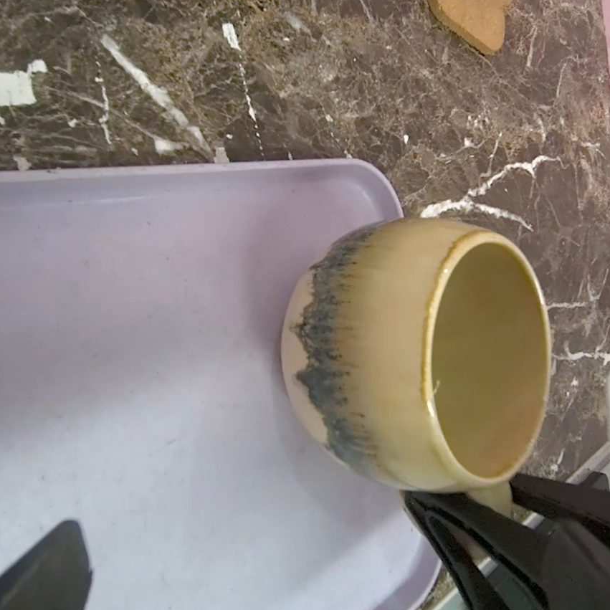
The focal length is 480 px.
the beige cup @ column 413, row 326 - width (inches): 4.4
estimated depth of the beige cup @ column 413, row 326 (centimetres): 15.5
